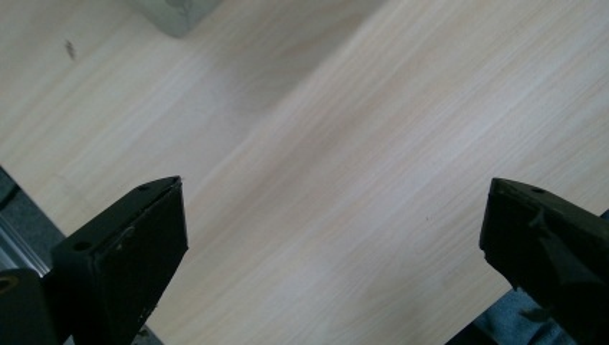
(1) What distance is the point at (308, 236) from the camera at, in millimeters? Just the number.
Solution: 250
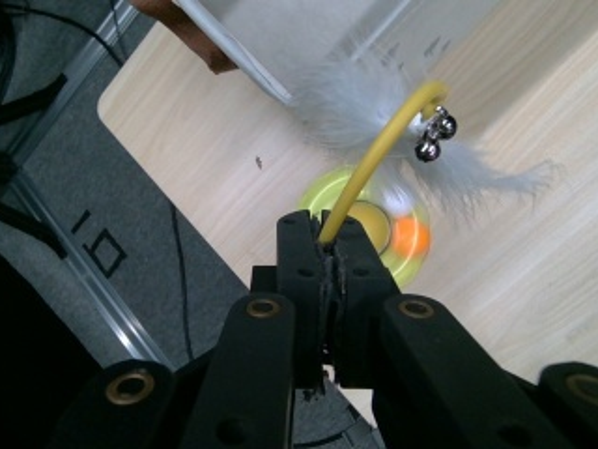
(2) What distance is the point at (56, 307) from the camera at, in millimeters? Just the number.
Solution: 1324
